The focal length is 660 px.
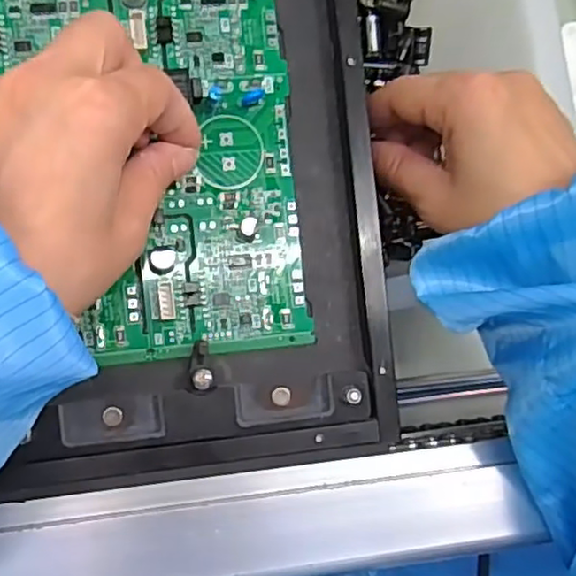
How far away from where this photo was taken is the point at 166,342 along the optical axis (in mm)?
273

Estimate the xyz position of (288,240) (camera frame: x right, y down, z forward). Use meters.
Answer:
(-0.002, -0.020, 0.289)

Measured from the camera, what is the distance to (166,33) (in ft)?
0.93

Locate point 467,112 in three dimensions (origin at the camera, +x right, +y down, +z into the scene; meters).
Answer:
(0.070, -0.068, 0.280)

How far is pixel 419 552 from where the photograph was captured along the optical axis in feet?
0.94

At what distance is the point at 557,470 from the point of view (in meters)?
0.28

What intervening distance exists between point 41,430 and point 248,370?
8.9cm

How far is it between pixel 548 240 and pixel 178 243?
0.14 m

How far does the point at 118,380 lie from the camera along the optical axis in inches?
10.48

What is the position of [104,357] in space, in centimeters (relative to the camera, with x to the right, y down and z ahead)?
(-7.7, 3.0, 26.4)

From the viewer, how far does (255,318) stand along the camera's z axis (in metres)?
0.28

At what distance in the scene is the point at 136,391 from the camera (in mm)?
265

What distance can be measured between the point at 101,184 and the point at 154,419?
0.347 feet

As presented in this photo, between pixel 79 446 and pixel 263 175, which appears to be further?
pixel 263 175

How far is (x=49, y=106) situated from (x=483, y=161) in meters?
0.17

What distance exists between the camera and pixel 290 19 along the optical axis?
29.7cm

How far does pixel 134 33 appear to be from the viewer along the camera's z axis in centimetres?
27.4

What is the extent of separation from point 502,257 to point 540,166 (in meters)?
0.04

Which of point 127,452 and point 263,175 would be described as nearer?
point 127,452

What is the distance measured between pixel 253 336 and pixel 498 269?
0.10 meters
